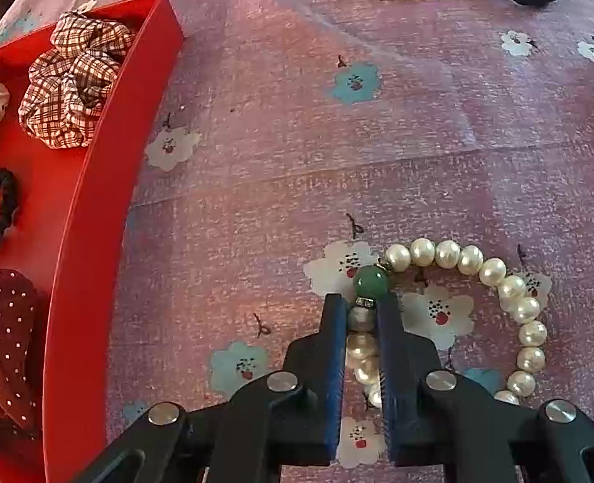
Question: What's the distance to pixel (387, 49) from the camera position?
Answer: About 16.6 cm

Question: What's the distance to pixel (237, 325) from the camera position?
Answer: About 13.6 cm

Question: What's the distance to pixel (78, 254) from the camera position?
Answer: About 12.7 cm

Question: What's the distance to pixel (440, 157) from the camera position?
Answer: About 14.3 cm

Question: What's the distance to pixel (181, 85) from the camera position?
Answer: About 18.0 cm

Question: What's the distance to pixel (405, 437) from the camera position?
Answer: About 6.3 cm

